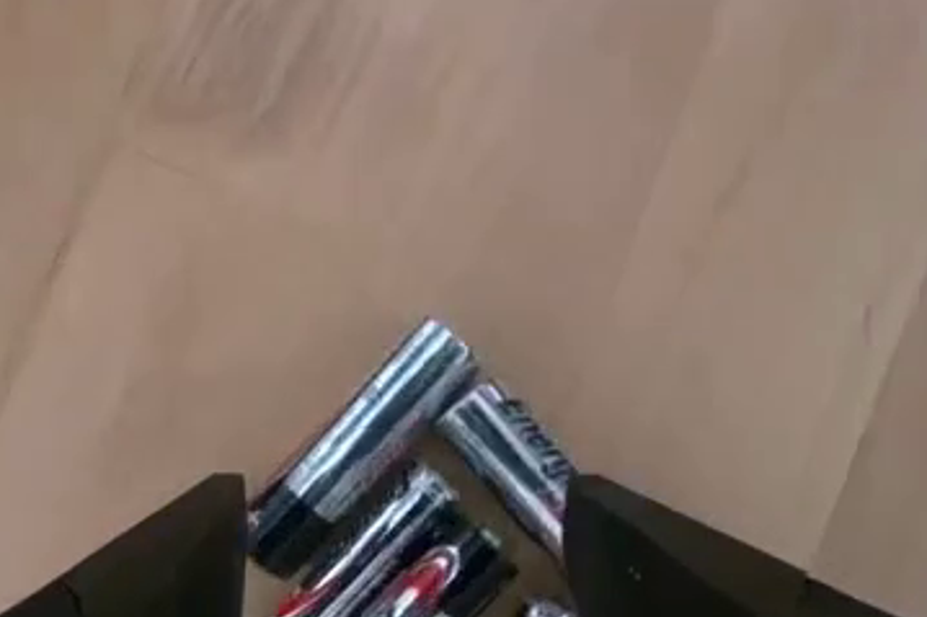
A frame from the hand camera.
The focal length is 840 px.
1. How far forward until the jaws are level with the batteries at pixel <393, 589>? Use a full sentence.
Along the gripper's pointing direction, the batteries at pixel <393, 589> lie ahead of the fingertips by 2 cm.
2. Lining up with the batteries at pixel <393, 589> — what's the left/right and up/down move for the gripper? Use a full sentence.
Lining the jaws up with the batteries at pixel <393, 589> requires a translation of 0 cm left and 3 cm down.
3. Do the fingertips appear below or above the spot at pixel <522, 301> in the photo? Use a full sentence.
The fingertips appear below the spot at pixel <522, 301> in the photo.
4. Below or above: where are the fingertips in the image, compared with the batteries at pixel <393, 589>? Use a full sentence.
In the image, the fingertips are above the batteries at pixel <393, 589>.
